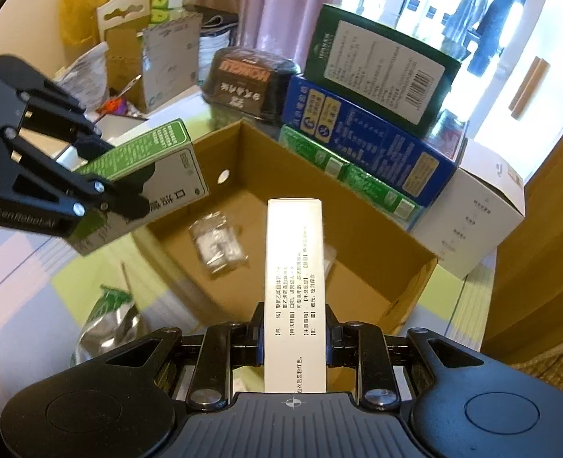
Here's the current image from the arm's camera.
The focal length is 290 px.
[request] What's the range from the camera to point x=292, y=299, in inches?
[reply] about 4.3 in
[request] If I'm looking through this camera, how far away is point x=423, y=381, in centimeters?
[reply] about 6.5 cm
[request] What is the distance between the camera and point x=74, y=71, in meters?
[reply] about 0.844 m
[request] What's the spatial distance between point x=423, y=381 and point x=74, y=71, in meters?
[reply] about 1.336 m
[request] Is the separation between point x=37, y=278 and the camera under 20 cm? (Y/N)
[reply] N
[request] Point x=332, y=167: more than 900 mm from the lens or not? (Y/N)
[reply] N
